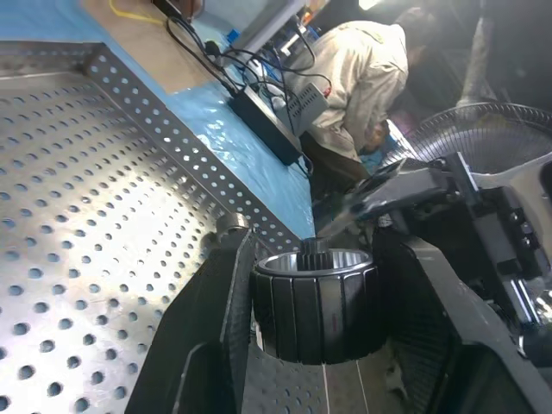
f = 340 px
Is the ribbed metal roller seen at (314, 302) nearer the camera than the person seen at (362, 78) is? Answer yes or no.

yes

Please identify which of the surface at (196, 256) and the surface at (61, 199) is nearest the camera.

the surface at (61, 199)

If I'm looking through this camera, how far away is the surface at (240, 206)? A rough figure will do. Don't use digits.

forty-one centimetres

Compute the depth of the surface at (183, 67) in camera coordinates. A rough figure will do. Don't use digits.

sixty-six centimetres

